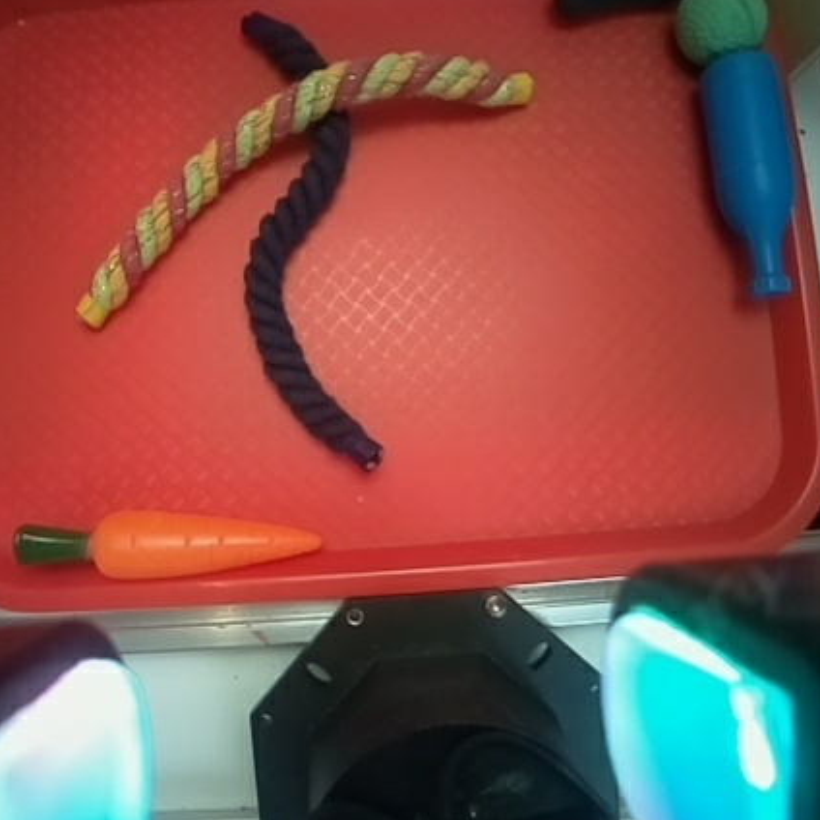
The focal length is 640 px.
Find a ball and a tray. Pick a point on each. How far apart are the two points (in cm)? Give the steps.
Ball: pixel (720, 16), depth: about 26.9 cm
Tray: pixel (569, 428), depth: about 29.5 cm
Difference across the image: about 19.7 cm
Depth difference = 29.5 - 26.9 = 2.6 cm
Distance = sqrt(difference across the image^2 + depth difference^2) = sqrt(19.7^2 + 2.6^2) = 19.9 cm
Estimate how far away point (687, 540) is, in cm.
27.9
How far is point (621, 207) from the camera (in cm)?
30.0
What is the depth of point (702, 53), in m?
0.284
